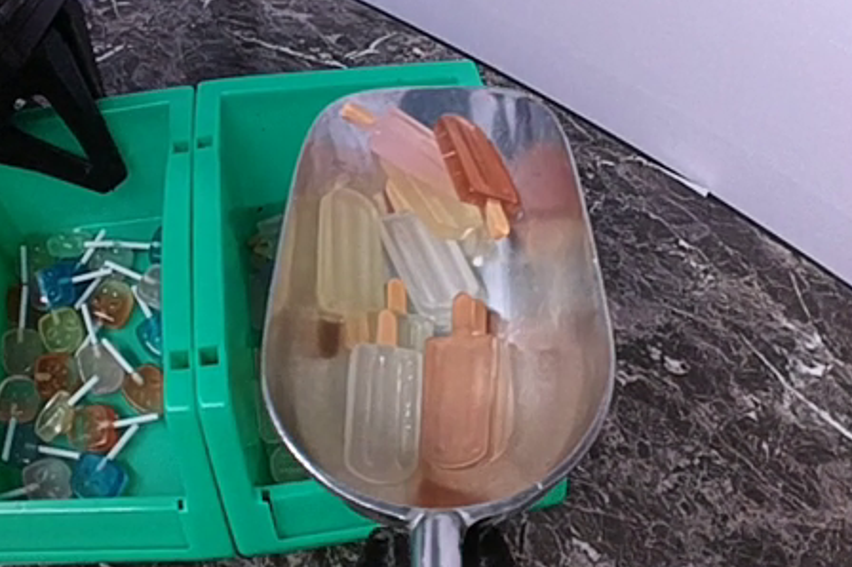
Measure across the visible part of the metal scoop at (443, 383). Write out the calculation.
Actual size ~ 5.5 cm
Edge pixels: (265, 383), (611, 383)
Size in pixels = 611 - 265 = 346 px
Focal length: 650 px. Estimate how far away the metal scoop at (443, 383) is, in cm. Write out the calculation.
Depth = focal length * actual size / size in pixels = 650 * 5.5 / 346 = 10.3 cm
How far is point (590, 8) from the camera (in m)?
0.517
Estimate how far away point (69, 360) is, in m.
0.254
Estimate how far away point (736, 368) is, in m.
0.366
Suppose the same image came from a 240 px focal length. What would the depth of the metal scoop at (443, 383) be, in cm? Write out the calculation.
Depth = focal length * actual size / size in pixels = 240 * 5.5 / 346 = 3.8 cm
